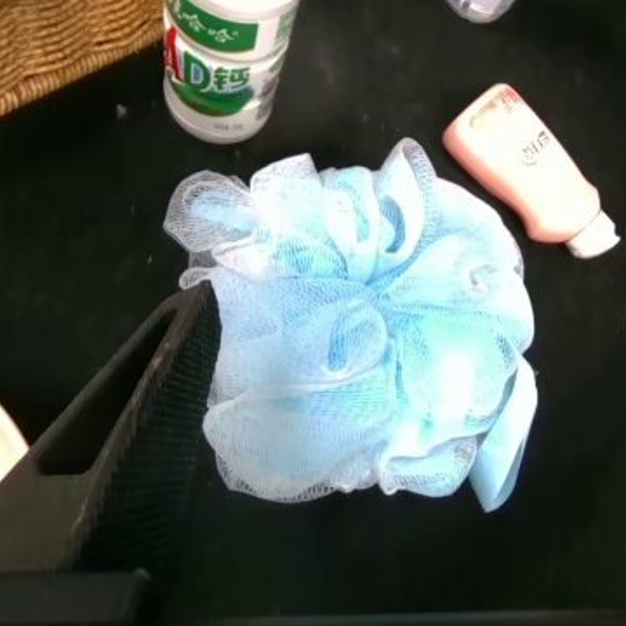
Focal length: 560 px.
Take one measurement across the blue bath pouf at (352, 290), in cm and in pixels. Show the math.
True size ≈ 11.7 cm
Edges: (332, 169), (386, 493)
Size in the image = √((386 − 332)² + (493 − 169)²) = 328 px
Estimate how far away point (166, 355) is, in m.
0.091
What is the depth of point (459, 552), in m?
0.265
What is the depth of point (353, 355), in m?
0.176
